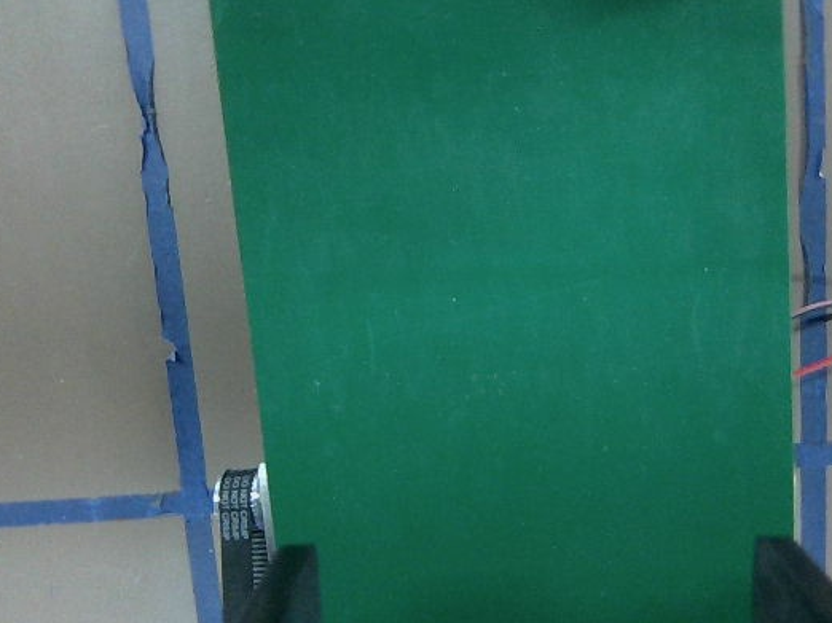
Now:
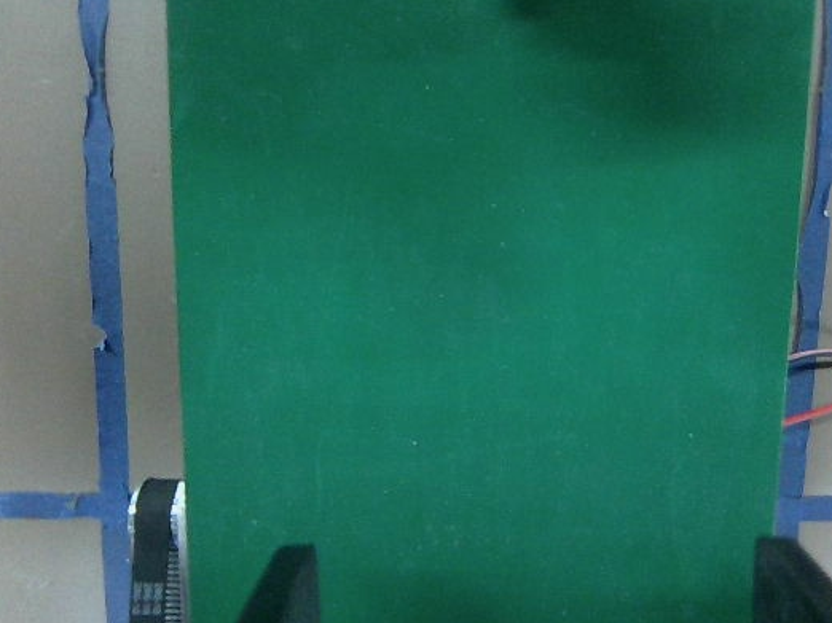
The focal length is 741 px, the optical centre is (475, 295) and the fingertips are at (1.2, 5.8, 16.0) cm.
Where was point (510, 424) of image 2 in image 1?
[537, 399]
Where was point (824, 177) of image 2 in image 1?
[816, 140]
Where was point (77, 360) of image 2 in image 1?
[151, 374]
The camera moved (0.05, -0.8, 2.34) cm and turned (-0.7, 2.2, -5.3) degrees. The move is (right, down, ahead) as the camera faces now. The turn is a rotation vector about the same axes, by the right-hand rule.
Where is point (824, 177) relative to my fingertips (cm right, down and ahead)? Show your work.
In image 1: (816, 140)
Lens distortion: small
Without the rotation = (816, 140) rotated by (0.7, -2.2, 5.3) degrees = (796, 164)
Shift in x = 796 - 824 = -28 px
Pixels from centre = 796 - 475 = 321 px
Depth = (focal length · move right - pixels from centre · move ahead) / shift = (741 · 0.05 - 321 · 2.34) / (-28) = (37.05 - 751.14) / (-28) = -714.09 / (-28) = 25.5 cm
Right of the camera = (x - centre x) · depth / focal length = (824 - 475) · 25.5 / 741 = 12.0 cm
Down from the camera = (y - centre y) · depth / focal length = (177 - 295) · 25.5 / 741 = -4.1 cm
Offset = (right, down, depth) - fingertips = (12.0, -4.1, 25.5) - (1.2, 5.8, 16.0) = (10.8, -9.9, 9.5) cm
If I closed now, would that point be between the fingertips? no
